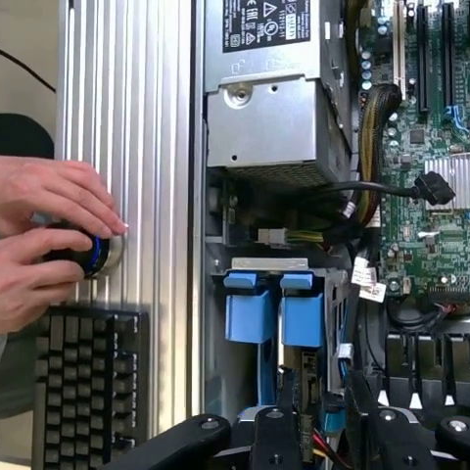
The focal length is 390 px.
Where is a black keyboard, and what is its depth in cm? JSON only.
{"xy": [90, 420], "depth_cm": 37.8}
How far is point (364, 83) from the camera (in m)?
0.326
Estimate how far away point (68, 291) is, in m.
0.372
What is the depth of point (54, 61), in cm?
145.6
